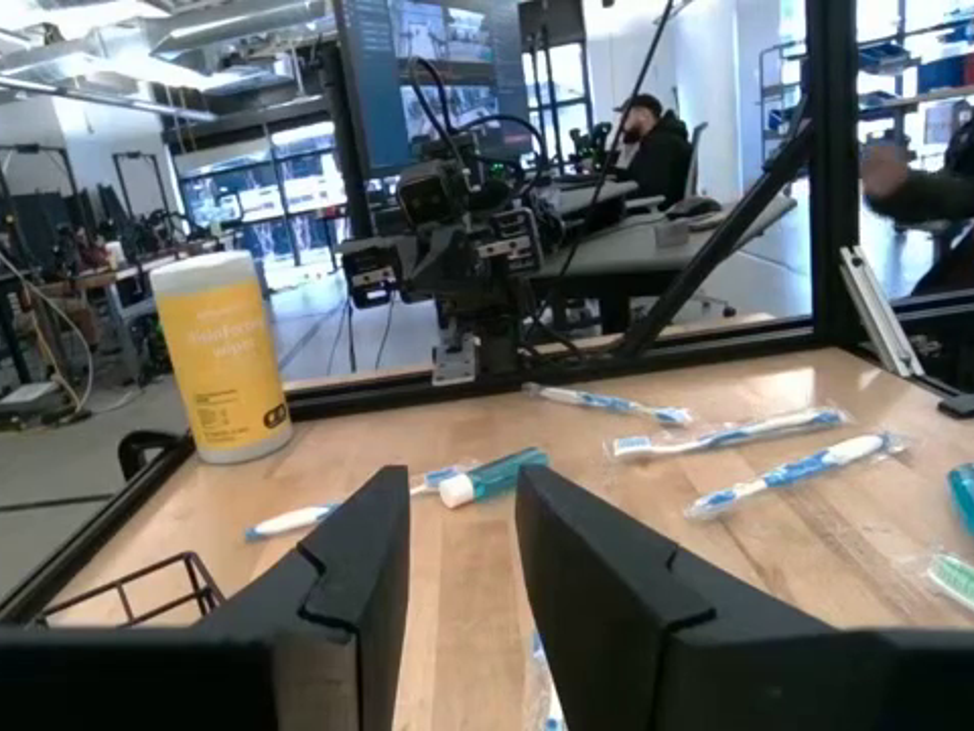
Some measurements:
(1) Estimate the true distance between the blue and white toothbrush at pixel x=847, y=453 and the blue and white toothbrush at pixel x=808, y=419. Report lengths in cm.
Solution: 6.3
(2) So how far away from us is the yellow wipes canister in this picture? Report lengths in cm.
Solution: 65.4
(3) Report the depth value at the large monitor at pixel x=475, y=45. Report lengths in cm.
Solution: 140.5
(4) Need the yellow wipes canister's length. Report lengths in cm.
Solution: 21.5
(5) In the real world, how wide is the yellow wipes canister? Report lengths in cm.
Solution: 10.1
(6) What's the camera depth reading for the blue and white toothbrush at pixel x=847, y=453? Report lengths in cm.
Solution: 47.3
